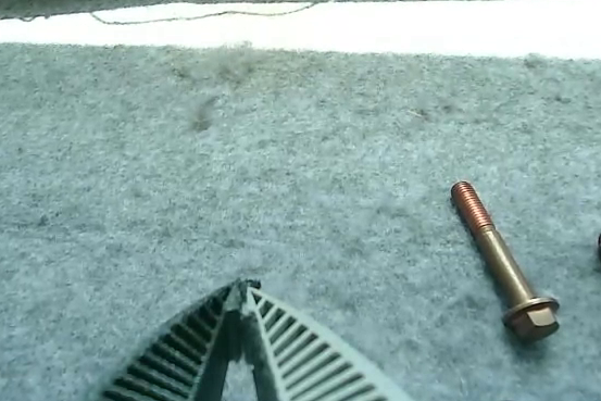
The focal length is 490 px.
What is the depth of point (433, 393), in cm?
18.2
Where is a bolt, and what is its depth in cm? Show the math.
Pixel: (499, 262)
Opposite edges: (456, 211), (547, 335)
Apparent size = sqrt((547 - 456)^2 + (335 - 211)^2) = 154 px
True size ≈ 6.7 cm
Depth = focal length * true size / apparent size = 490 * 6.7 / 154 = 21.3 cm
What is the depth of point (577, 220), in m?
0.22
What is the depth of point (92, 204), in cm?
24.4
